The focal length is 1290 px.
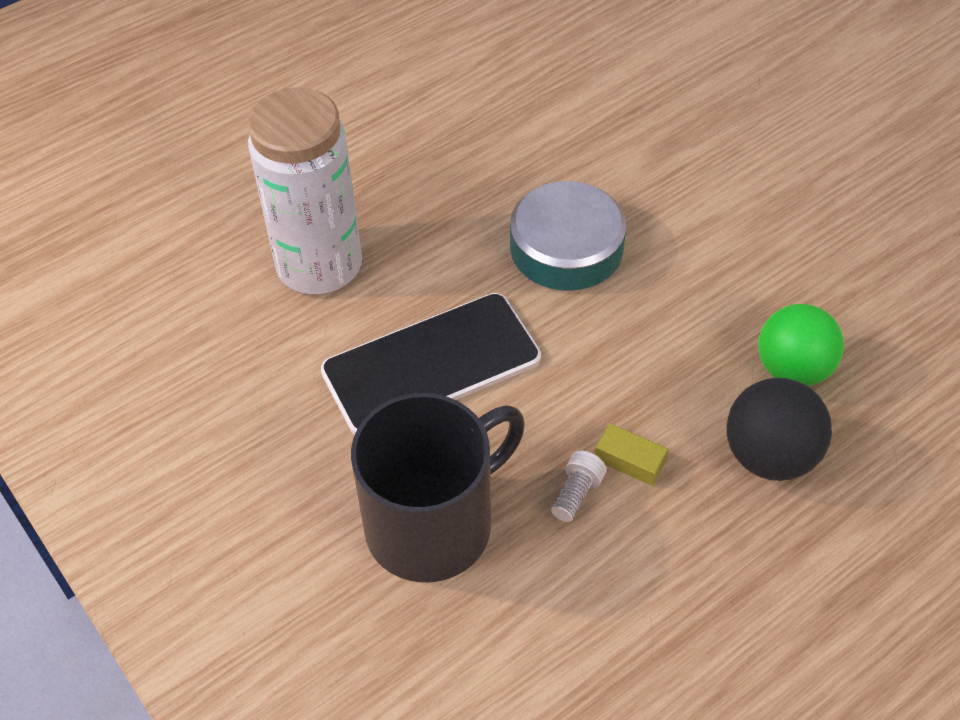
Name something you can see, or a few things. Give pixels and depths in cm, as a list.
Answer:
- ball [801, 344]: 85.3 cm
- phone [433, 358]: 90.4 cm

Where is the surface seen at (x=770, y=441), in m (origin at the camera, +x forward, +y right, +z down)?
(0.805, 0.182, 0.051)

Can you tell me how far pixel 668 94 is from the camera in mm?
1069

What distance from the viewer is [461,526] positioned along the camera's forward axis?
0.768 meters

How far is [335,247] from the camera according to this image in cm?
90.9

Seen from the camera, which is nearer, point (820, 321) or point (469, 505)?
point (469, 505)

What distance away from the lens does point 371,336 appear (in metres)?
0.926

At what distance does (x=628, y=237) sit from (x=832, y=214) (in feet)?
0.522

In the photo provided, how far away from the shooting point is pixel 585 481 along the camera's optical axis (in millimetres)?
832

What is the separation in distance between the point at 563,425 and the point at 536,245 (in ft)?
0.450

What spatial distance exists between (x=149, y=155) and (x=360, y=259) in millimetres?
215

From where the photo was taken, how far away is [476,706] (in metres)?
0.764

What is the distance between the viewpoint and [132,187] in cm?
101.5

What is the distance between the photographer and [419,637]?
791 mm

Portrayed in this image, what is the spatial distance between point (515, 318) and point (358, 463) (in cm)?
20.0

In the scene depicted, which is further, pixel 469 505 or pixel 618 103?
pixel 618 103

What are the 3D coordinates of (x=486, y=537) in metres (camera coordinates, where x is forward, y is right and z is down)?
(0.818, 0.004, 0.113)

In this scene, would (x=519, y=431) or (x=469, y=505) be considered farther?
(x=519, y=431)
